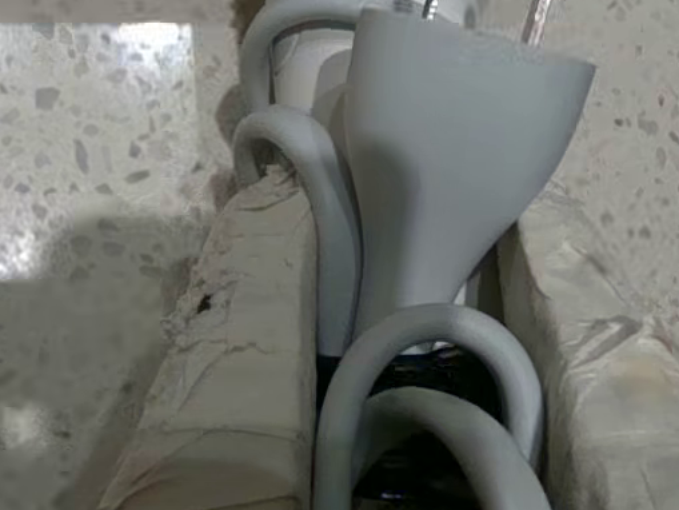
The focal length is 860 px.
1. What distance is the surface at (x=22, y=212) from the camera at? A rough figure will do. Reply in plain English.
The camera is 17 cm from the surface at (x=22, y=212).
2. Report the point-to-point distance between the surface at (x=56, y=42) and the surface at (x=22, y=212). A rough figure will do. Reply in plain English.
Best guess: 4 cm.
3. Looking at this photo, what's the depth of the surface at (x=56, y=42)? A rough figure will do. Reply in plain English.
Its depth is about 18 cm.
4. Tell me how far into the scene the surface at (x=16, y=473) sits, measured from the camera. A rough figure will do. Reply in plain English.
The depth is 17 cm.
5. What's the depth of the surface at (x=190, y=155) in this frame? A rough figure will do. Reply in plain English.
Roughly 18 cm.
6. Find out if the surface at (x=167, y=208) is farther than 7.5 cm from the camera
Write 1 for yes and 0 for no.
1
